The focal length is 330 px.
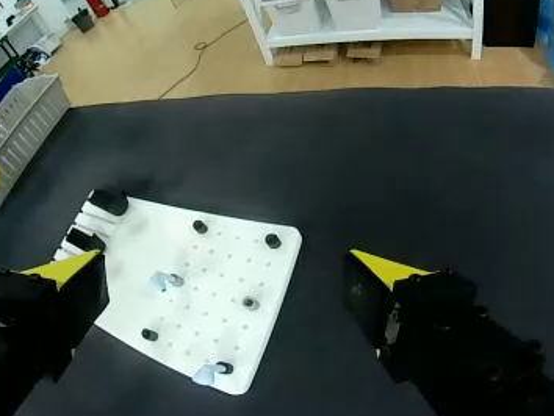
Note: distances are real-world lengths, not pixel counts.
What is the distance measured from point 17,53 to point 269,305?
13.878ft

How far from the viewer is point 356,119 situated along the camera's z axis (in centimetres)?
36.1

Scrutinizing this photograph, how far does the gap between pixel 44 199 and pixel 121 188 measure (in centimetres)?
17.8

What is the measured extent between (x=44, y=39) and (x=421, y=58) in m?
4.43

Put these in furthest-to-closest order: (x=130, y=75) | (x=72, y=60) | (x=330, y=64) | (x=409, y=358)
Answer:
(x=72, y=60)
(x=130, y=75)
(x=330, y=64)
(x=409, y=358)

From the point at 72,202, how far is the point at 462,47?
5.831ft

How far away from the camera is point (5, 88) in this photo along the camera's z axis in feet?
8.63

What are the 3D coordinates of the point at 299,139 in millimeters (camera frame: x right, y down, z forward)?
(26, -76, 368)

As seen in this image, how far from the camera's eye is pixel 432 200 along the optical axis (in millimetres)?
285

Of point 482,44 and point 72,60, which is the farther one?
point 72,60

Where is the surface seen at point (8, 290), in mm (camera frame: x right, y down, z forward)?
(-66, 25, 63)

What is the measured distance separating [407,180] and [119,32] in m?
3.58

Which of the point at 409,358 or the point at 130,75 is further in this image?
the point at 130,75

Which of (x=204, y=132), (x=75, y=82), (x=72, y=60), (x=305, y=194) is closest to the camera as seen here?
(x=305, y=194)

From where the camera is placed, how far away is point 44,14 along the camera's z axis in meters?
3.13

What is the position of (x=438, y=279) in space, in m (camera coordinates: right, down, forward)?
(0.051, 0.024, 0.094)

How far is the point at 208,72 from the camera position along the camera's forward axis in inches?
74.08

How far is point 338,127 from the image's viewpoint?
1.189 feet

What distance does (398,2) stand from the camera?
4.370 ft

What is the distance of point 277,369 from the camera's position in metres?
0.25

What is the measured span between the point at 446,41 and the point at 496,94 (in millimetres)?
1481

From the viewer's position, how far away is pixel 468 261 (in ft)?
0.81

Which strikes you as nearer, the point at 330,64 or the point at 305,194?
the point at 305,194
